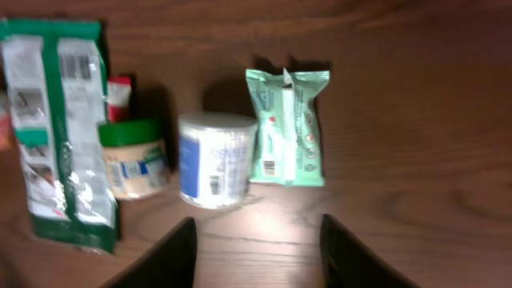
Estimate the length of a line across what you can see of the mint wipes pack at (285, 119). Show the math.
Actual size ≈ 12.3 cm
Opposite edges: (283, 184), (287, 72)
Size in pixels = √((287 − 283)² + (184 − 72)²) = 112 px
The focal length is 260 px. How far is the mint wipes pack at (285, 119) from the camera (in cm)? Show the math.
Depth = focal length × actual size / size in pixels = 260 × 12.3 / 112 = 28.6 cm
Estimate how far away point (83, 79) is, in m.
0.308
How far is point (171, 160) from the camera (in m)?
0.329
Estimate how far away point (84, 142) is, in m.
0.328
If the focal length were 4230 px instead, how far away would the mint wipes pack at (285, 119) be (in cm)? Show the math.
Depth = focal length × actual size / size in pixels = 4230 × 12.3 / 112 = 464.5 cm
